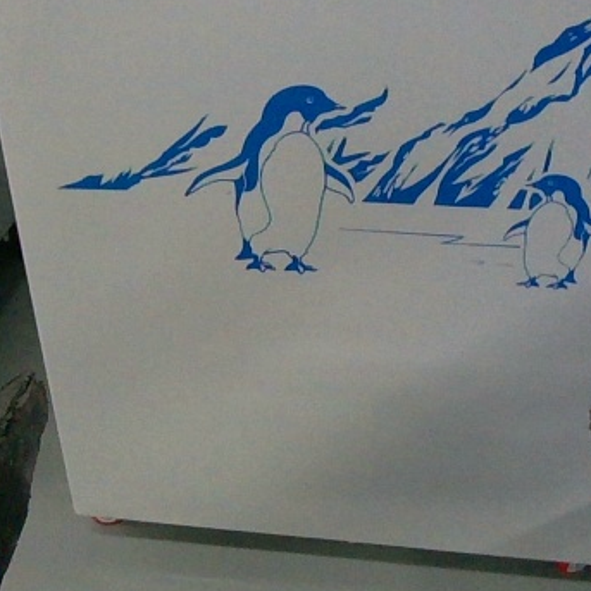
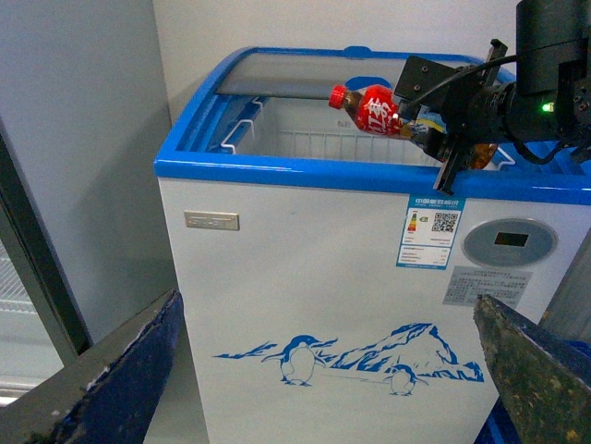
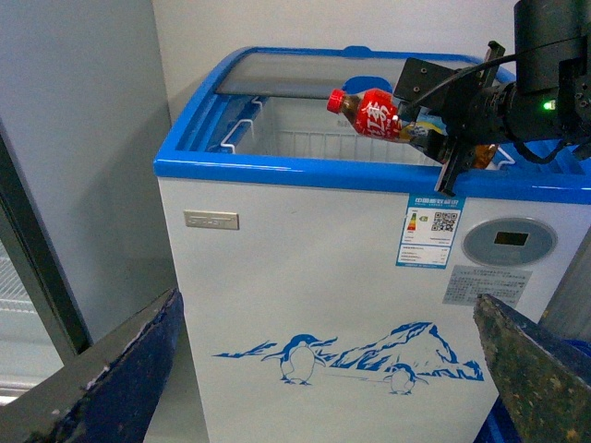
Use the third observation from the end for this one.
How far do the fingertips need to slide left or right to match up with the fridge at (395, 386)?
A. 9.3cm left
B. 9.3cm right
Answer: B. 9.3cm right
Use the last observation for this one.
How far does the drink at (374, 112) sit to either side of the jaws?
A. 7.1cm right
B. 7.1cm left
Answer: A. 7.1cm right
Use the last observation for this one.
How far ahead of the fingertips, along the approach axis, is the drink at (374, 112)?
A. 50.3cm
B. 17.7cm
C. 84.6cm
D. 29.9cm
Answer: D. 29.9cm
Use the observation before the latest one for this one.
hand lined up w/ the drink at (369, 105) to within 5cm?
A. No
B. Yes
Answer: A. No
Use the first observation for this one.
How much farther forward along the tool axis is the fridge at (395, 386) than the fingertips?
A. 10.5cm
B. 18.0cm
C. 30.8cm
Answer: C. 30.8cm
